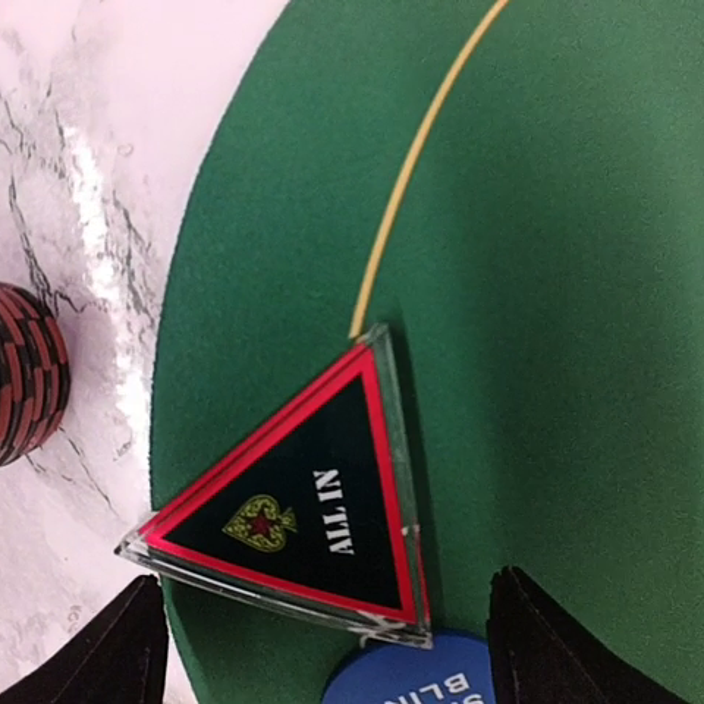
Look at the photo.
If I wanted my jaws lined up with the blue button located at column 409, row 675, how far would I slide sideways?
right 1.9 centimeters
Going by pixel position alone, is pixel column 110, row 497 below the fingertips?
no
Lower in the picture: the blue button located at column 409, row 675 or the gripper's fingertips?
the blue button located at column 409, row 675
